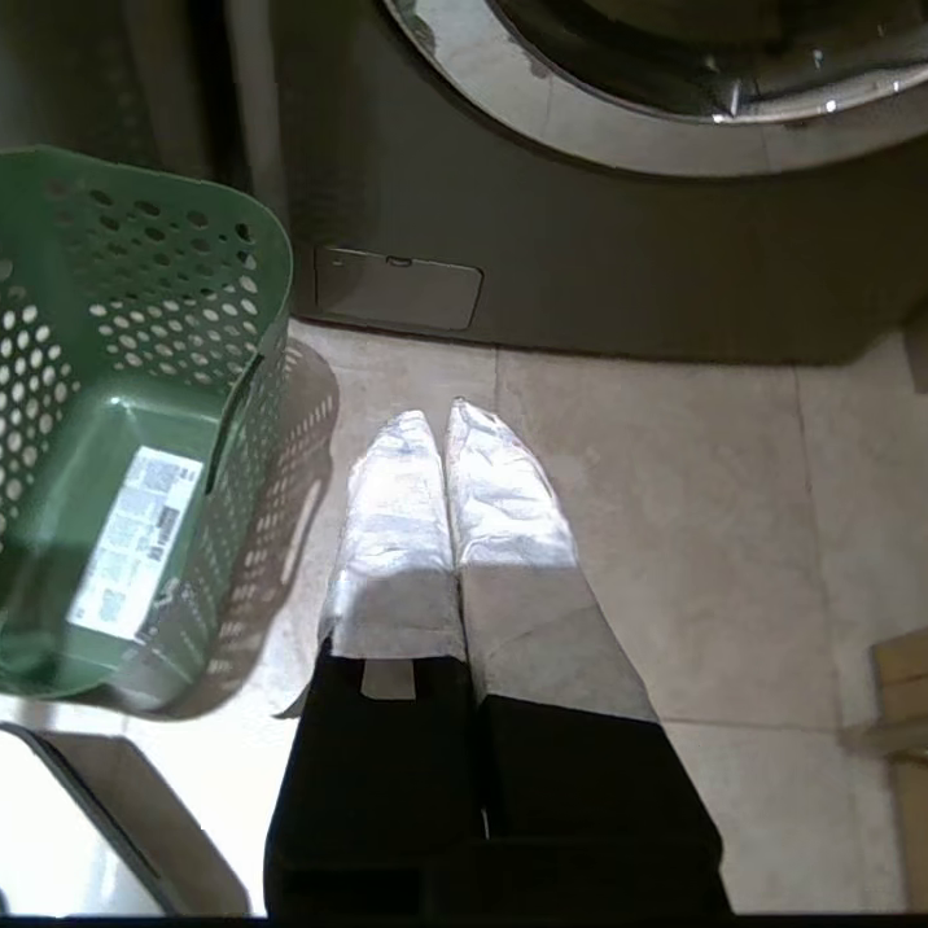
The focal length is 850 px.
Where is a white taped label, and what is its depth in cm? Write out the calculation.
Pixel: (156, 490)
Opposite edges: (100, 631), (170, 454)
Span in pixels = sqrt((170 - 100)**2 + (631 - 454)**2) = 190 px
Physical span ~ 19.1 cm
Distance from the camera = focal length * physical span / span in pixels = 850 * 19.1 / 190 = 85.4 cm
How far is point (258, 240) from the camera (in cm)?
66.6
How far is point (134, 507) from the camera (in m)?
0.858
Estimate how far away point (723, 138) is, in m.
0.606
